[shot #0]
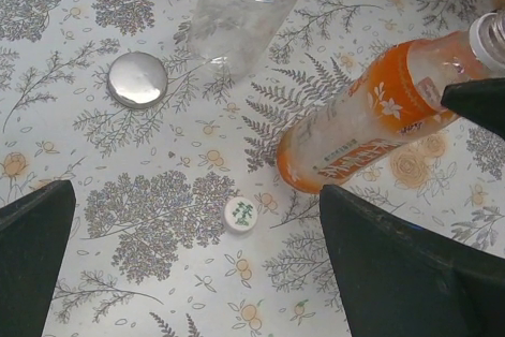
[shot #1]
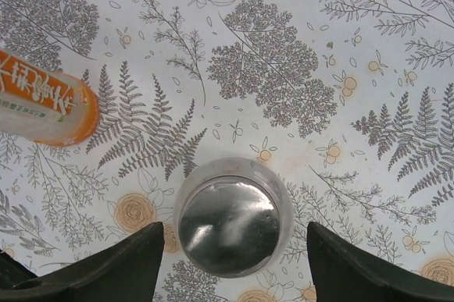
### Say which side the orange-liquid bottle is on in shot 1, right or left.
Left.

